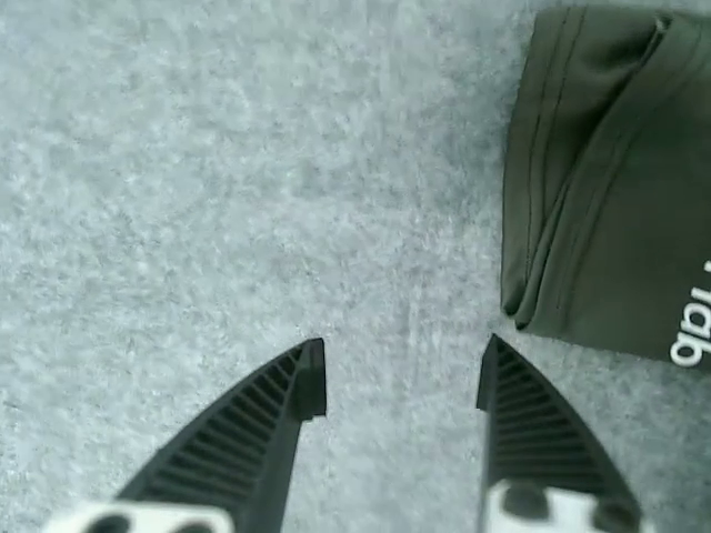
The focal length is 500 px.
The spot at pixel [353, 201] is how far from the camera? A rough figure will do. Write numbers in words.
two hundred forty-four millimetres
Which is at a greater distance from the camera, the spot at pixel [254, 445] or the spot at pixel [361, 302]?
the spot at pixel [361, 302]
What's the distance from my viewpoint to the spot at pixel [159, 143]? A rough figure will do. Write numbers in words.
two hundred fifty-two millimetres
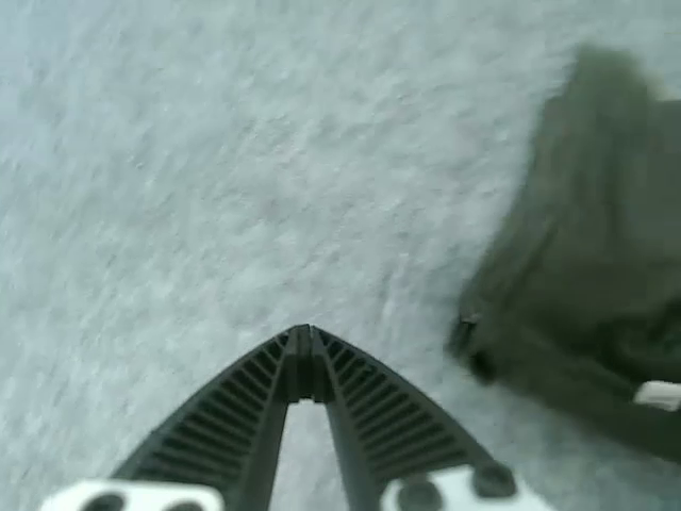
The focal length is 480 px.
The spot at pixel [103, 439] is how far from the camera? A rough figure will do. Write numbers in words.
two hundred thirty-nine millimetres
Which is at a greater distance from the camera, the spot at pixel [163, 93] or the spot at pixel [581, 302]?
the spot at pixel [163, 93]
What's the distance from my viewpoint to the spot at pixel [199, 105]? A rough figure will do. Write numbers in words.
two hundred sixty-three millimetres
